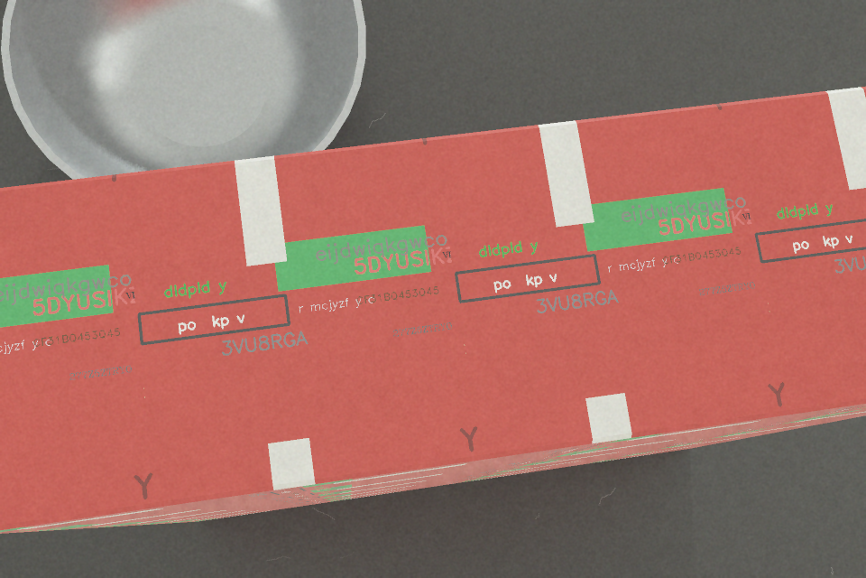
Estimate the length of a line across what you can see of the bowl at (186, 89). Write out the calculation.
Physical span ≈ 13.2 cm
Opposite edges: (8, 89), (358, 89)
Span in the image = 358 - 8 = 350 px
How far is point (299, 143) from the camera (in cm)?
46.4
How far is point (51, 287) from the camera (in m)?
0.18
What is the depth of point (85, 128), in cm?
46.0
